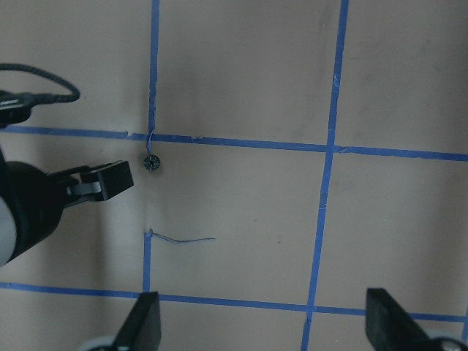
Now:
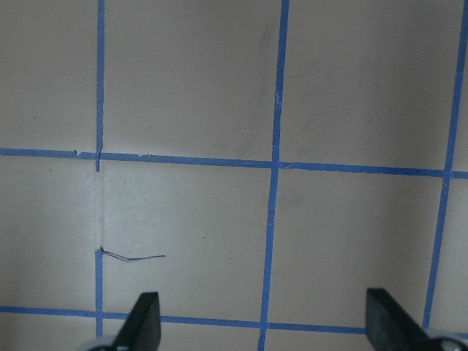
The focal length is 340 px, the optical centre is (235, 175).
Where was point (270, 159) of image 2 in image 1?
[325, 143]
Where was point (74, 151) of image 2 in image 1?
[125, 132]
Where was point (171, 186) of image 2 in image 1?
[223, 169]
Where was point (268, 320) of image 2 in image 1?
[315, 304]
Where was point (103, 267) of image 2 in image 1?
[151, 249]
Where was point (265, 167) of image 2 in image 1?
[319, 151]
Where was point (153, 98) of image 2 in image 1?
[208, 78]
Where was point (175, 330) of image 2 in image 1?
[222, 312]
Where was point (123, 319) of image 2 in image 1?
[170, 301]
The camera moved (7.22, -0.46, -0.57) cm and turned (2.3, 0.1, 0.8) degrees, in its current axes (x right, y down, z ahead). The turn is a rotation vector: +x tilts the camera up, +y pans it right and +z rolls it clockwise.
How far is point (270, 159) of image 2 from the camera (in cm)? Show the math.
Match in image 1: (325, 143)
Lens distortion: small
With the camera's turn undone = (325, 143) rotated by (-2.3, -0.1, -0.8) degrees = (324, 155)
Shift in x = 324 − 270 = 54 px
Pixels from centre = 324 − 235 = 89 px
Depth = (focal length × move right − pixels from centre × move ahead) / shift = (340 × 7.22 − 89 × (-0.57)) / 54 = (2454.8 − (-50.73)) / 54 = 2505.53 / 54 = 46.4 cm
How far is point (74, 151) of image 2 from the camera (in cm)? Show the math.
Match in image 1: (125, 132)
Lens distortion: small
With the camera's turn undone = (125, 132) rotated by (-2.3, -0.1, -0.8) degrees = (124, 147)
Shift in x = 124 − 74 = 50 px
Pixels from centre = 124 − 235 = -111 px
Depth = (focal length × move right − pixels from centre × move ahead) / shift = (340 × 7.22 − (-111) × (-0.57)) / 50 = (2454.8 − 63.27) / 50 = 2391.53 / 50 = 47.8 cm
